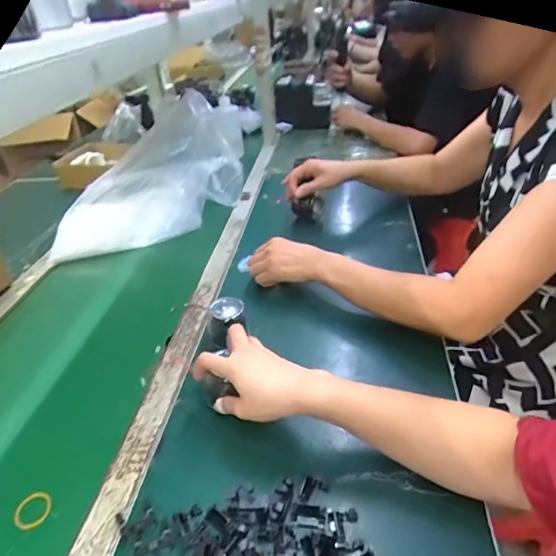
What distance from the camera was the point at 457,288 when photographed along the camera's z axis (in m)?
0.574

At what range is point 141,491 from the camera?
467 millimetres

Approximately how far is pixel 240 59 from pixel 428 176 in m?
1.845

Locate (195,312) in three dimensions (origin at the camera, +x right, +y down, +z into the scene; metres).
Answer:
(-0.127, 0.054, 0.693)

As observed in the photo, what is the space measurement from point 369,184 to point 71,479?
0.803 meters

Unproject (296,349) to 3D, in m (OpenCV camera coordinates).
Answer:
(0.029, 0.113, 0.705)

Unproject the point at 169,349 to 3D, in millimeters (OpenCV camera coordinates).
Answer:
(-157, 103, 647)

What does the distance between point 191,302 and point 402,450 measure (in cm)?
41.1

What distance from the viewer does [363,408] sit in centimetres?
44.2

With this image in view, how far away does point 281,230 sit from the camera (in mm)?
1060

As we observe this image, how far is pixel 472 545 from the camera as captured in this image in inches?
16.02

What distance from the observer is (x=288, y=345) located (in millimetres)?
709

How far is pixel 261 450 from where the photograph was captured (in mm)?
514

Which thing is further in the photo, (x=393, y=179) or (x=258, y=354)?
(x=393, y=179)

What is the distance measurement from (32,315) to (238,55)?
7.196ft

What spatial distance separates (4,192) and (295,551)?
1.472 metres

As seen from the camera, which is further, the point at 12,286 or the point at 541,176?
the point at 12,286

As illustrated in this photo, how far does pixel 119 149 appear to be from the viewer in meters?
1.291

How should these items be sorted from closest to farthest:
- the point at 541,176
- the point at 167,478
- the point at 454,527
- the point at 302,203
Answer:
the point at 454,527 → the point at 167,478 → the point at 541,176 → the point at 302,203

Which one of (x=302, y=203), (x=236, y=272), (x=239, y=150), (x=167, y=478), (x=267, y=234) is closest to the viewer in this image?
(x=167, y=478)

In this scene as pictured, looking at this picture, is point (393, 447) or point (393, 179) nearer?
point (393, 447)

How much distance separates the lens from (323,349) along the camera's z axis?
27.32 inches

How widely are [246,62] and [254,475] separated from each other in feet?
7.560
